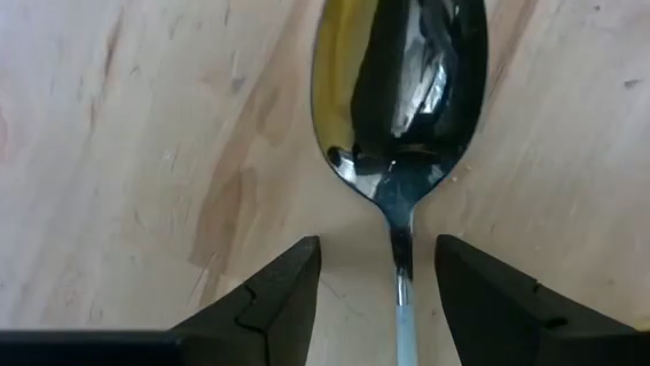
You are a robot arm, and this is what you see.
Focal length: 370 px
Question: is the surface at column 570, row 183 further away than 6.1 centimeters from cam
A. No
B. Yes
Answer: B.

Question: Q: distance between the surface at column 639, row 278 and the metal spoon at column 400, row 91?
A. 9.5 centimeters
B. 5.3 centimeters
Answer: A.

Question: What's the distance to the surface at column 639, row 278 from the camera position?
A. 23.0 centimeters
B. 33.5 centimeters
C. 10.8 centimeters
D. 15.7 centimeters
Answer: C.

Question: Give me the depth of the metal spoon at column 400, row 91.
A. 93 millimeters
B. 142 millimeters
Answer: A.

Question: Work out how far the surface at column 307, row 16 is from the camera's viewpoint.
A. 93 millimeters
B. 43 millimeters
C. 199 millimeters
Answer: A.

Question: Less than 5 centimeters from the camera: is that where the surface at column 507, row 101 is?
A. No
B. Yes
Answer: A.

